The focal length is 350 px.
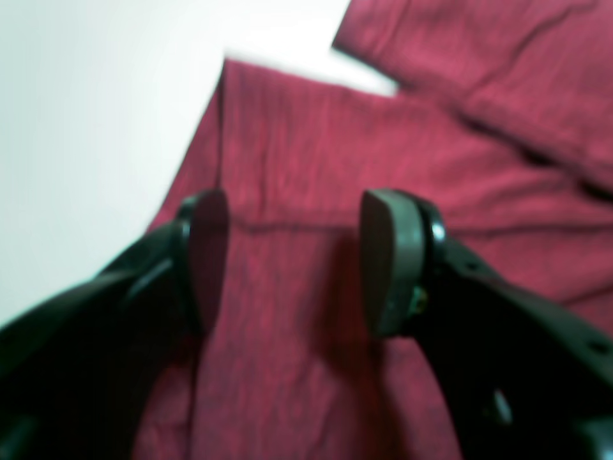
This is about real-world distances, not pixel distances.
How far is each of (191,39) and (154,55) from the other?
0.058 ft

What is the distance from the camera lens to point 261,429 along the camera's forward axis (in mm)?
117

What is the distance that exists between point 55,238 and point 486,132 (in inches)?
7.00

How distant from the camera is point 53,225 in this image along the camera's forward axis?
0.434 feet

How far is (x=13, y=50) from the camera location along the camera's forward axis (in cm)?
14.9

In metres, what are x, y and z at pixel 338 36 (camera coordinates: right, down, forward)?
(0.014, -0.084, 0.152)

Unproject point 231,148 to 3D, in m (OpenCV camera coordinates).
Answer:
(-0.030, -0.033, 0.139)

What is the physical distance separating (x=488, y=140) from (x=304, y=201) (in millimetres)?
81

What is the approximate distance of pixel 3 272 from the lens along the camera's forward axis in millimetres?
128

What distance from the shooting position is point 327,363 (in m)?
0.123

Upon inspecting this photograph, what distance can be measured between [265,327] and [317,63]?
0.112 metres

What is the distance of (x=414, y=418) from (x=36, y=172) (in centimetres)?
17.1

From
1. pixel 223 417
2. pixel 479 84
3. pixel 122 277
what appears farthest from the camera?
pixel 479 84

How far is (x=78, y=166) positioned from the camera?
0.452ft

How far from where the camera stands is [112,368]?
6.4cm

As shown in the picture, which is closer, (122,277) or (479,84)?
(122,277)

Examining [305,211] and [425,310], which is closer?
[425,310]

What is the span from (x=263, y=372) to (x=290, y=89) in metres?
0.112

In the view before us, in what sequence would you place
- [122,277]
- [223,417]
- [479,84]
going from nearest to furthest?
[122,277], [223,417], [479,84]

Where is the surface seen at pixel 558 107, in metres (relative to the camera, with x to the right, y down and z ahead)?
(0.107, -0.052, 0.150)

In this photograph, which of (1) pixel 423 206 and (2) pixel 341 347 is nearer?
(1) pixel 423 206

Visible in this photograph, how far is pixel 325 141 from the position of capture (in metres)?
0.144

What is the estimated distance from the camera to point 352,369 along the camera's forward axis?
122mm
